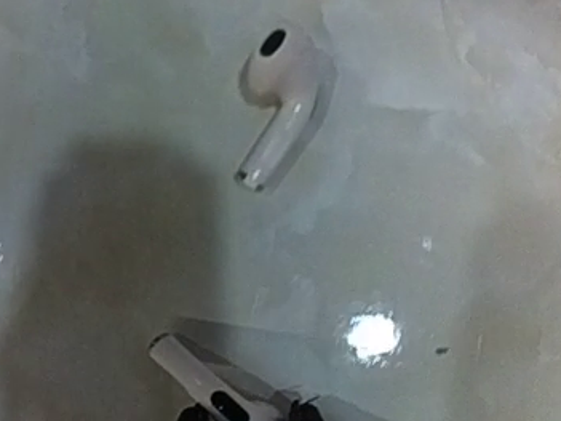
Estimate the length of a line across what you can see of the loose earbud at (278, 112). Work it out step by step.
Real span ≈ 3.0 cm
Edges: (275, 178), (284, 27)
Span in the image = √((284 − 275)² + (178 − 27)²) = 151 px
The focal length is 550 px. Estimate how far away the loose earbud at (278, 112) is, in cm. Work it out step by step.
Depth = focal length × real span ÷ span in the image = 550 × 3.0 ÷ 151 = 10.9 cm
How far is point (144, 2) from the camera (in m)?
0.122
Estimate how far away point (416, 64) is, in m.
0.116
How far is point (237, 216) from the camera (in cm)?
10.8
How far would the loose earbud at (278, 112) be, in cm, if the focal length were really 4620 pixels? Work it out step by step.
Depth = focal length × real span ÷ span in the image = 4620 × 3.0 ÷ 151 = 91.8 cm
